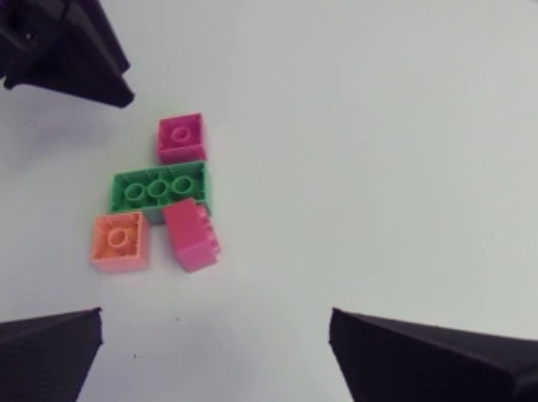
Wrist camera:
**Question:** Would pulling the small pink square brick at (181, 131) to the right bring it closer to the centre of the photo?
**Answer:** yes

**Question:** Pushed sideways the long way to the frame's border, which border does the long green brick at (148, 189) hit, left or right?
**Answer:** right

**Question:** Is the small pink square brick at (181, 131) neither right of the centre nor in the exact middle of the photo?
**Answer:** yes

